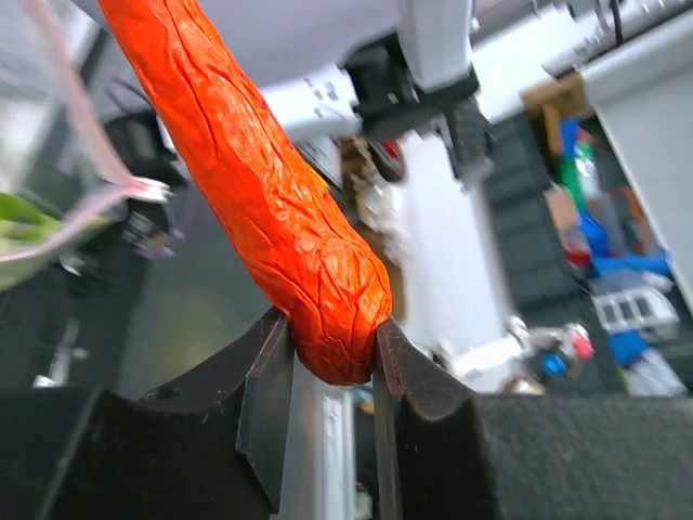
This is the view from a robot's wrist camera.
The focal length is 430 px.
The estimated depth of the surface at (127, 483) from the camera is 4.4 centimetres.
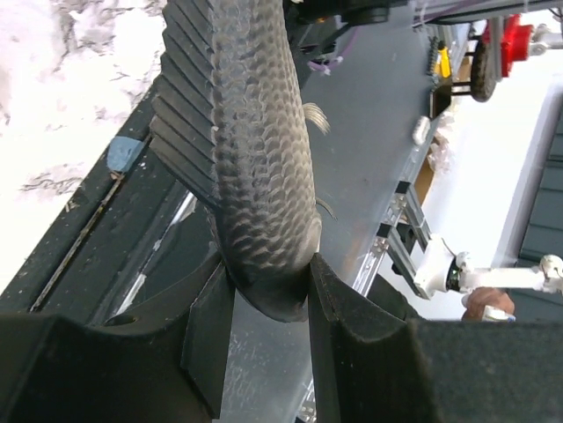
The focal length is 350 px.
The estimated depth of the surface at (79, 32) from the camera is 25.8 centimetres.
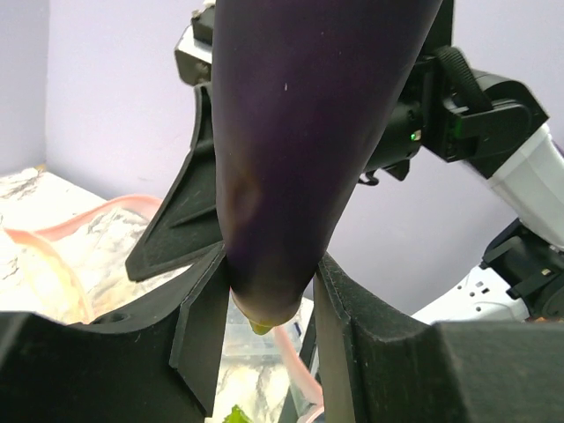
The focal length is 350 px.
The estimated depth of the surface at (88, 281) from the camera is 58.0 centimetres.
